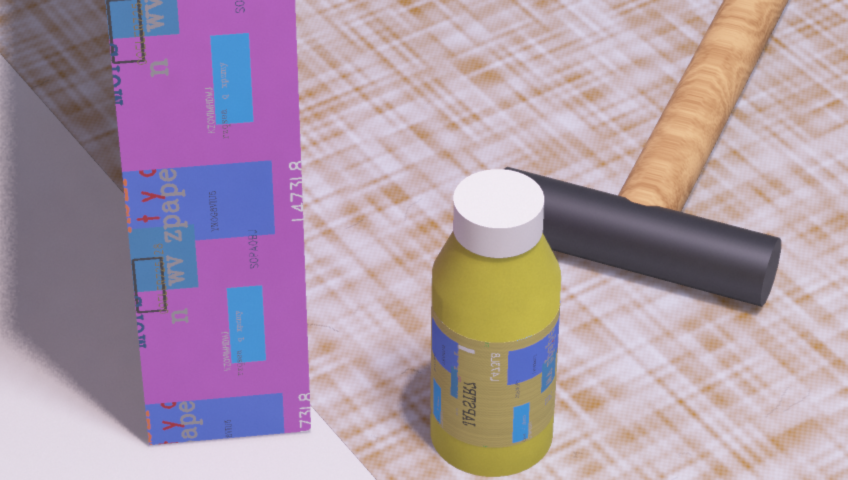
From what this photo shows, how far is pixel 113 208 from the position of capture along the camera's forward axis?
3.305 feet

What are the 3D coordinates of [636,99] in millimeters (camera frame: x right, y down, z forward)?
(89, -59, 1060)

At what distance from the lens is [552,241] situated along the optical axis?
0.975 m

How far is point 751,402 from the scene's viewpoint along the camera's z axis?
0.927 metres

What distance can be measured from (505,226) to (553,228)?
5.61 inches

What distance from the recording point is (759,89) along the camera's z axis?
1.065 m

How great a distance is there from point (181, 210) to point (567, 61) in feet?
0.941

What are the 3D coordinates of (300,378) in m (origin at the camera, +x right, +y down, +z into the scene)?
(-0.043, 0.049, 0.896)

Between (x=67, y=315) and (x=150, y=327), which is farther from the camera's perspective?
(x=67, y=315)

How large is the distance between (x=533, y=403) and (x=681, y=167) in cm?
15.2

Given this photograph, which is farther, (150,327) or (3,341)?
(3,341)

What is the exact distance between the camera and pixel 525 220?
32.81 inches

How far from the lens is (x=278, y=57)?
0.802 meters

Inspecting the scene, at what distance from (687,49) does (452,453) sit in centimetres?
26.5

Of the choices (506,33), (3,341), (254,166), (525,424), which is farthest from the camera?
(506,33)

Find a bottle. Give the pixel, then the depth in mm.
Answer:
(494, 329), 851 mm

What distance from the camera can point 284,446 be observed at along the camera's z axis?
0.910m

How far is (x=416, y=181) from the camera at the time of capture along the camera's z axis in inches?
40.15
